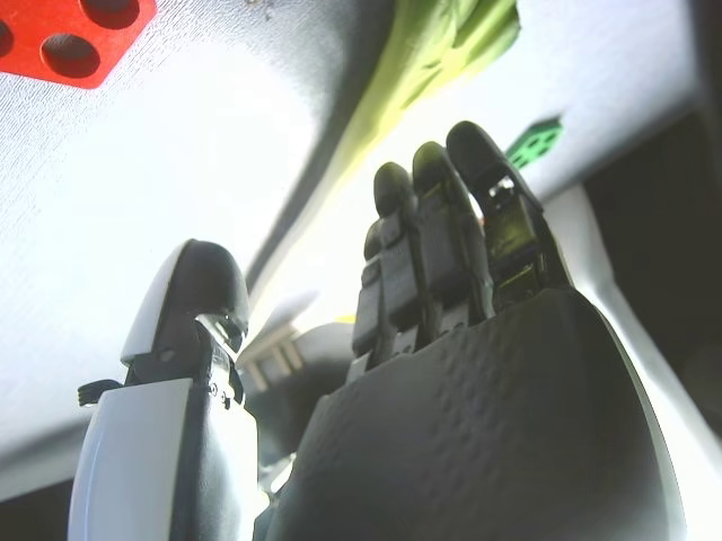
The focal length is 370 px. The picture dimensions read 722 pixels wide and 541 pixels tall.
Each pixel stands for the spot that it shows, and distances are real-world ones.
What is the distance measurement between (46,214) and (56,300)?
0.253 feet

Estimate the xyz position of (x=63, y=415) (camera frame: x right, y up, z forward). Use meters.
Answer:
(-0.322, -0.127, 0.363)

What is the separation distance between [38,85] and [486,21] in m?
0.158

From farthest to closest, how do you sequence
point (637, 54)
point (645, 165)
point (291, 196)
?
point (645, 165)
point (637, 54)
point (291, 196)

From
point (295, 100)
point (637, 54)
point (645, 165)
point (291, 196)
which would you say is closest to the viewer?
point (295, 100)

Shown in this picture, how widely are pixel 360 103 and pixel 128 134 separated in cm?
10.0

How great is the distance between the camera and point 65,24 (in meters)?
0.094

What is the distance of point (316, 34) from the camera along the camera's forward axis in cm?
14.1

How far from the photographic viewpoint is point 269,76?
0.484ft

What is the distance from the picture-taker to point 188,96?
138mm

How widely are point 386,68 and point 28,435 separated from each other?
1.601 feet

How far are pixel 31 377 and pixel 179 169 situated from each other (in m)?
0.228

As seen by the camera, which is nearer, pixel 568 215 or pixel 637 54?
pixel 637 54

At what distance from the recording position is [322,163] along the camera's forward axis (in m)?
0.213

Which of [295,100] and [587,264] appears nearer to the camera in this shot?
[295,100]

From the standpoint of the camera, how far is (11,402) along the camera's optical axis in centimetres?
28.6

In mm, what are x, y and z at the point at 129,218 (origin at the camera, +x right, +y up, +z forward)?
(-124, 34, 178)

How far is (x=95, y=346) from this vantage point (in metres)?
0.272

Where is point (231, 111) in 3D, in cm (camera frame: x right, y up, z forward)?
(-6.4, 7.3, 15.3)

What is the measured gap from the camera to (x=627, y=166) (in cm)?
54.6

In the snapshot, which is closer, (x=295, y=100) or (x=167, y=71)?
(x=167, y=71)

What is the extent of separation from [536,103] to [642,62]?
0.109 m

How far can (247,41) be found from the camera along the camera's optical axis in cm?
13.1
